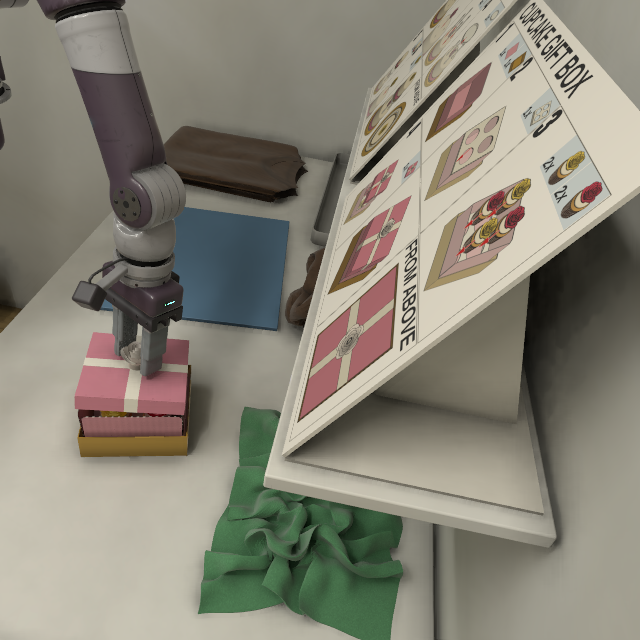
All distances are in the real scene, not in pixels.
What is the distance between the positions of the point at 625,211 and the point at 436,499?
0.246 meters

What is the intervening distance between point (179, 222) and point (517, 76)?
88.8 cm

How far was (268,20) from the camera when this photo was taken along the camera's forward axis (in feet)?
4.683

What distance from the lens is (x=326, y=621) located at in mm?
651

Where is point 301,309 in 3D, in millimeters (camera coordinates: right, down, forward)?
(-30, -17, 951)

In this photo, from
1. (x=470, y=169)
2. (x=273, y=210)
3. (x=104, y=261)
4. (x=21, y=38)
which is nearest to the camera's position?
(x=470, y=169)

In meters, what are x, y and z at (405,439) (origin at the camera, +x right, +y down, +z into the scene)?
(0.066, 0.093, 0.451)

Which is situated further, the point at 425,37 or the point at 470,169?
the point at 425,37

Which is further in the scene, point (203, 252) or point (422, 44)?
point (203, 252)

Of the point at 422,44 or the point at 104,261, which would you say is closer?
the point at 422,44

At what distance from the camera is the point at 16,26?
1.524 m

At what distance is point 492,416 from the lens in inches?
18.88

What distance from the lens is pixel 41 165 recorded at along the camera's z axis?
176.7cm

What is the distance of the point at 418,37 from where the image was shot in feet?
3.339

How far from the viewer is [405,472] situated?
42.7cm

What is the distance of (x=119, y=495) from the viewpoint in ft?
2.414

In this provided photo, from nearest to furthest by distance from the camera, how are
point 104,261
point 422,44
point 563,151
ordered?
point 563,151, point 422,44, point 104,261

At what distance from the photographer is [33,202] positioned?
1.853 metres

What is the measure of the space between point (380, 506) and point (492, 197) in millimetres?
227

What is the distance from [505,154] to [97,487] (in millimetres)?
624

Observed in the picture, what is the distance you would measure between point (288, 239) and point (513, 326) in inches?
35.03

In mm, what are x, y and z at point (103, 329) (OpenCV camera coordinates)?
(-359, 16, 965)

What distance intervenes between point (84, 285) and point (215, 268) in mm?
522
